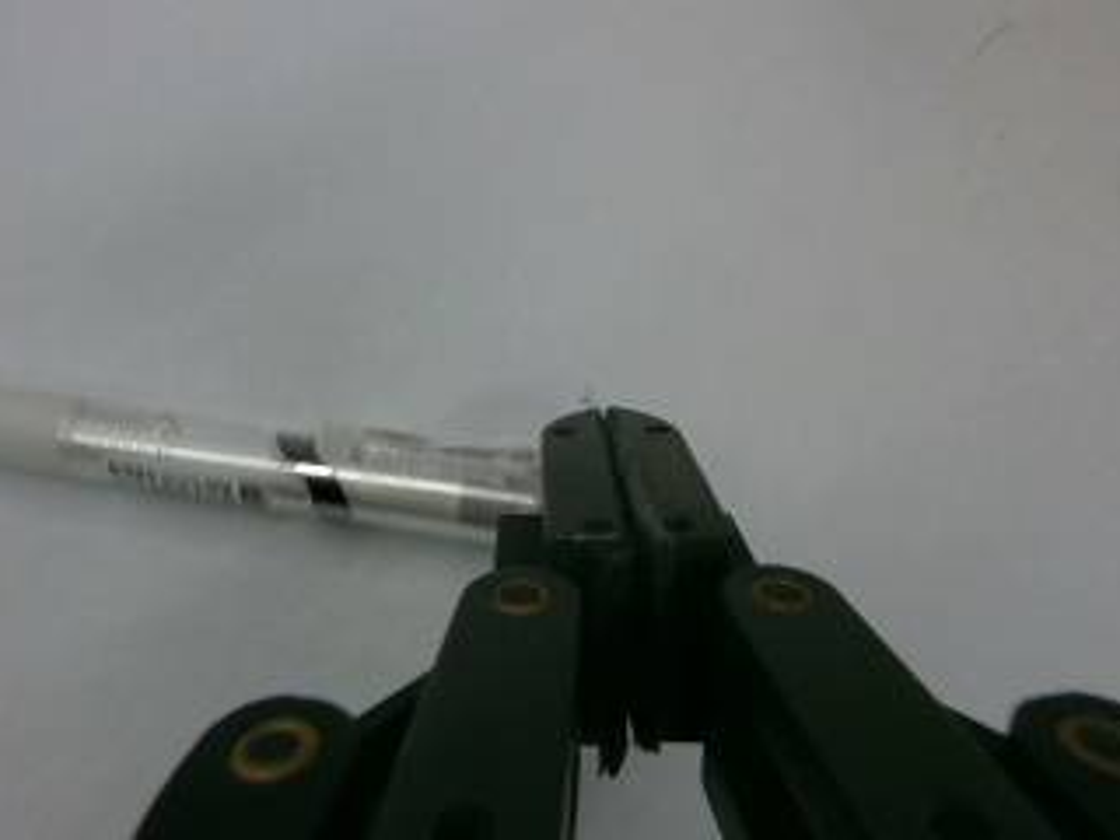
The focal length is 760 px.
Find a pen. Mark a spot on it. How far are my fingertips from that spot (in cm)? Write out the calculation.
Where the fingertips would meet: pixel (611, 463), depth ≈ 11.2 cm
Pen: pixel (376, 477), depth ≈ 11.4 cm
Forward = object depth - fingertip depth = 11.4 - 11.2 = 0.2 cm
Right of the fingertips ≈ -3.5 cm
Down from the fingertips ≈ 0.2 cm
Straight-line distance = sqrt(forward^2 + right^2 + down^2) = sqrt(0.2^2 + (-3.5)^2 + 0.2^2) = 3.5 cm
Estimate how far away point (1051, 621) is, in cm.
12.3
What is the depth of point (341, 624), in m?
0.114
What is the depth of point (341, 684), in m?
0.112
